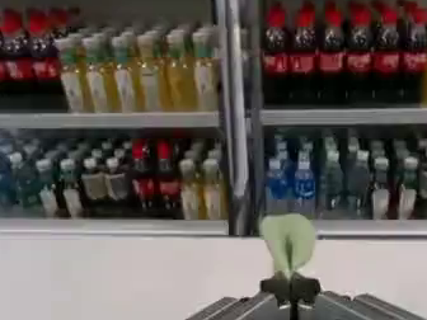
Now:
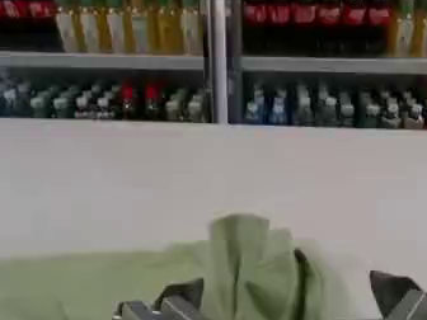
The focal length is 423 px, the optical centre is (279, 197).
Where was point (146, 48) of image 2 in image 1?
[157, 106]
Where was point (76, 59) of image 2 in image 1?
[84, 119]
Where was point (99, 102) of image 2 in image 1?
[109, 162]
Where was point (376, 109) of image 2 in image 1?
[414, 163]
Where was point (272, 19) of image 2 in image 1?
[294, 69]
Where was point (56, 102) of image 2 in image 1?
[63, 164]
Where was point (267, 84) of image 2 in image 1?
[290, 135]
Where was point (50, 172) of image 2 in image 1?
out of view
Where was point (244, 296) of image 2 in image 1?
out of view
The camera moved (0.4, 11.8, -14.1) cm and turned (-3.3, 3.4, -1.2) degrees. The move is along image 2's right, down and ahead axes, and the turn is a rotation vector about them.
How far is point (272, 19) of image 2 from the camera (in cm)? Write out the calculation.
Same point in image 1: (294, 69)
Lens distortion: small
Corrected for the turn = (294, 69) rotated by (3.3, -3.4, 1.2) degrees = (272, 42)
Shift in y = 42 - 19 = 23 px
Pixels from centre = 42 - 197 = -155 px
Depth = (focal length · move down - pixels from centre · move ahead) / shift = (423 · 11.8 - (-155) · (-14.1)) / 23 = (4991.4 - 2185.5) / 23 = 2805.9 / 23 = 122.0 cm
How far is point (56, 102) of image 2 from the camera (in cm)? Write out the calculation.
Same point in image 1: (63, 164)
Lens distortion: small
Corrected for the turn = (63, 164) rotated by (3.3, -3.4, 1.2) degrees = (30, 133)
Shift in y = 133 - 102 = 31 px
Pixels from centre = 133 - 197 = -64 px
Depth = (focal length · move down - pixels from centre · move ahead) / shift = (423 · 11.8 - (-64) · (-14.1)) / 31 = (4991.4 - 902.4) / 31 = 4089 / 31 = 131.9 cm
